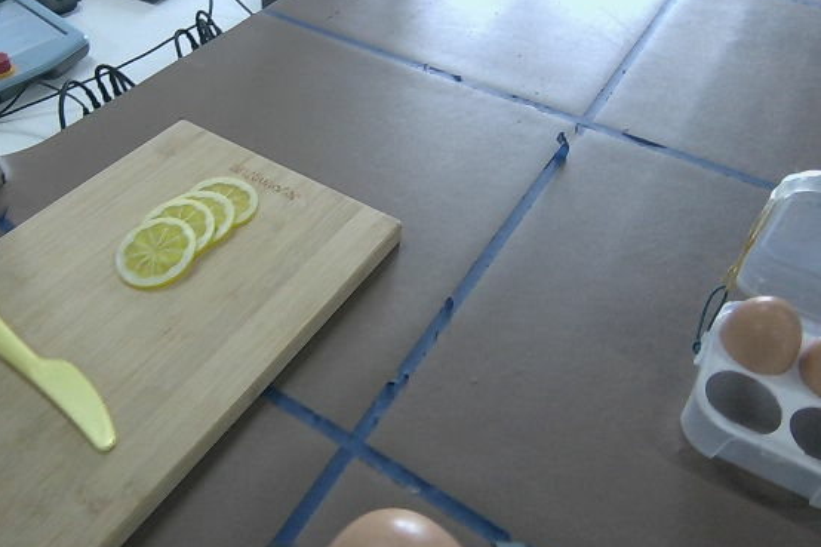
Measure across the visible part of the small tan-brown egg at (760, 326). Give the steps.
Actual size ≈ 4.5 cm
Edge pixels: (760, 297), (760, 372)
Size in pixels = 372 − 297 = 75 px
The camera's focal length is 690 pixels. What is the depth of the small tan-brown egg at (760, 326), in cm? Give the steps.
Depth = focal length × actual size ÷ size in pixels = 690 × 4.5 ÷ 75 = 41.4 cm
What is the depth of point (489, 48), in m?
0.77
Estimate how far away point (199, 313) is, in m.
0.46
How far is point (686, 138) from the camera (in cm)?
64.4
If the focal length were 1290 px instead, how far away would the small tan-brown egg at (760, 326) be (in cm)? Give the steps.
Depth = focal length × actual size ÷ size in pixels = 1290 × 4.5 ÷ 75 = 77.4 cm
